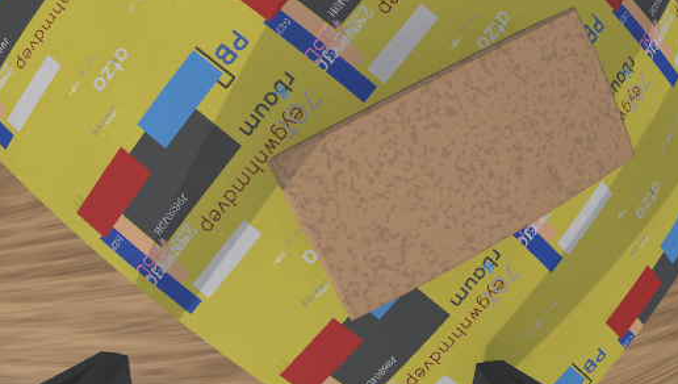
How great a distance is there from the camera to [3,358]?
0.358ft

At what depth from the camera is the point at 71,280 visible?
108 mm

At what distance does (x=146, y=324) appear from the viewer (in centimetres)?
11.0

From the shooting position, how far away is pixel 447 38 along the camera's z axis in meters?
0.09

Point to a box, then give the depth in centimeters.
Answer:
(455, 162), 7.4 centimeters

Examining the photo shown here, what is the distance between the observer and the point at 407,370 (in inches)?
4.01

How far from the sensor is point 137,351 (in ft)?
0.36

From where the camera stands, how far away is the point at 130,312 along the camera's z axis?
0.360ft

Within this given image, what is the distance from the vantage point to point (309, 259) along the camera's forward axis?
97 millimetres

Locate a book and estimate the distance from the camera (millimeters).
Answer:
(285, 34), 91 millimeters
